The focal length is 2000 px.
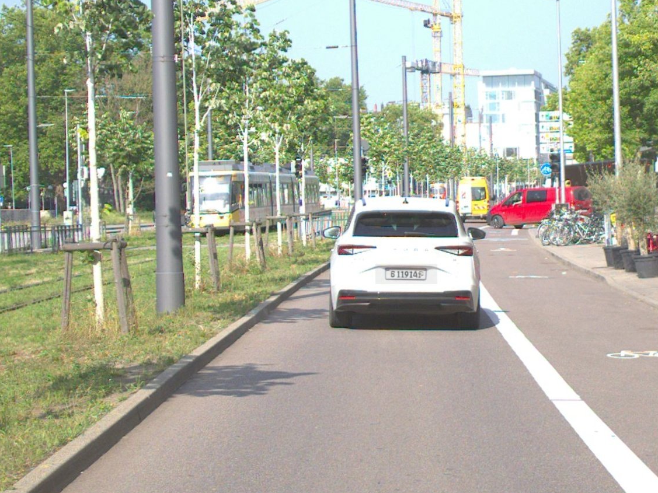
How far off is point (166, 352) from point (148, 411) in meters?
5.41

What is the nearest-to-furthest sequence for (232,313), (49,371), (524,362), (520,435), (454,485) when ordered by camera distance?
(454,485), (520,435), (49,371), (524,362), (232,313)

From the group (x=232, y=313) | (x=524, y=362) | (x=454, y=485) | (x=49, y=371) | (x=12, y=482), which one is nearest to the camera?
(x=12, y=482)

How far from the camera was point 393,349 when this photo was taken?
20.3 m

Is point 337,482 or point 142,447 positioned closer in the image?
point 337,482

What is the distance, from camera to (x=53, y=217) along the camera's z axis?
2972 inches

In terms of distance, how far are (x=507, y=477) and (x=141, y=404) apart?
3404 mm

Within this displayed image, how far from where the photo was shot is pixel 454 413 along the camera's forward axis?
14.5m

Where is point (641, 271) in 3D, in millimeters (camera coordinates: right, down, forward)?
(5809, 449, 37009)

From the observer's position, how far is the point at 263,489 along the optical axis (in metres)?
10.6

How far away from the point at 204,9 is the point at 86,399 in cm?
1724

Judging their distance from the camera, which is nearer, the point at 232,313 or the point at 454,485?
the point at 454,485

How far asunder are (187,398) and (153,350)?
3988 mm

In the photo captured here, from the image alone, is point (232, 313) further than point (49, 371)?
Yes

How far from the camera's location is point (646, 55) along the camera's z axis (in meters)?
49.7

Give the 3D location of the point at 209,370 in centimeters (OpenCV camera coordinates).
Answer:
(-105, 108, 1758)

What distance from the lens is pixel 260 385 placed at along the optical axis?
54.1 feet

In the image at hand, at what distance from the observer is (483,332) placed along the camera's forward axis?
23.1 metres

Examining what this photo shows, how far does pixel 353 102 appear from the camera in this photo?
61.5 meters

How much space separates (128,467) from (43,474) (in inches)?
42.3

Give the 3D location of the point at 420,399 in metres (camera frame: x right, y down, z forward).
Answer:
(0.71, 1.18, 15.50)

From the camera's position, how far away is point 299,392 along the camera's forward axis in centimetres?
1592

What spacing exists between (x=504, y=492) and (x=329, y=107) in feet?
134
